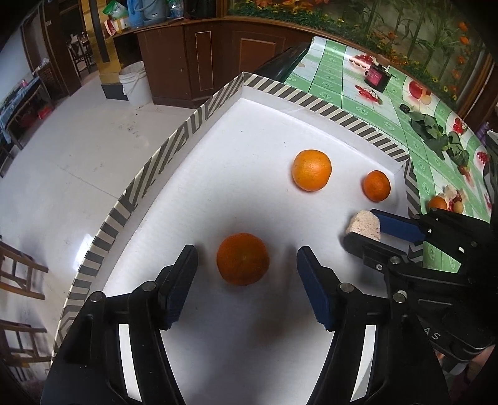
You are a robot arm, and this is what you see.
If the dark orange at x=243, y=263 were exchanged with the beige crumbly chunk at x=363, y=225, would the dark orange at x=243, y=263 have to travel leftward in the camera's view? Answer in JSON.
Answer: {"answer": "no"}
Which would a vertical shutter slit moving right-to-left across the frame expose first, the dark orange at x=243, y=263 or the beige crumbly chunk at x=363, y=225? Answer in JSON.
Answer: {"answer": "the beige crumbly chunk"}
